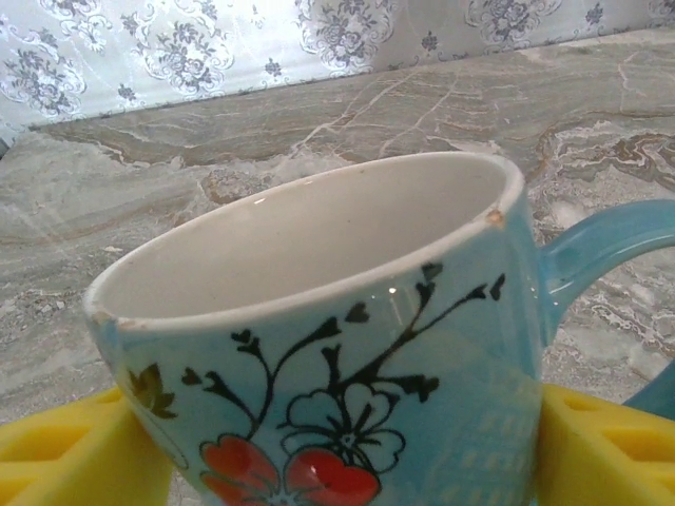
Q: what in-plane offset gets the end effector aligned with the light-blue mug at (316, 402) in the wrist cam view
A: Left by 5 mm; up by 27 mm.
